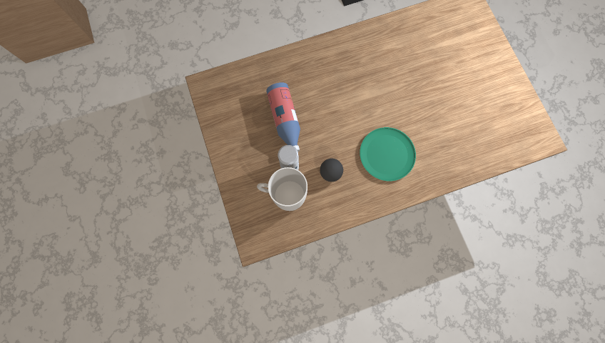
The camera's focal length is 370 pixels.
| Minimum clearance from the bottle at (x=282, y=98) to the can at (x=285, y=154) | 0.3 in |
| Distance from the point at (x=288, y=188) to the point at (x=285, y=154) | 5.7 in |
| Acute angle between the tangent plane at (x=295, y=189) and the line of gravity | 90° |
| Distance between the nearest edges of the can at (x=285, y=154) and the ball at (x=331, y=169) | 2.4 in |
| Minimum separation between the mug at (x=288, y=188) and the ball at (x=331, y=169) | 2.2 in |
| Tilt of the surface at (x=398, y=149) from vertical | 90° |
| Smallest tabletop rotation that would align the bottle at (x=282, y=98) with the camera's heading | 15° |
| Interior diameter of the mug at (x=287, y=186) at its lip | 3.7 in |
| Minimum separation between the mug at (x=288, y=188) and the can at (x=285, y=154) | 0.3 in |
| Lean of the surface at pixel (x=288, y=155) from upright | 90° |
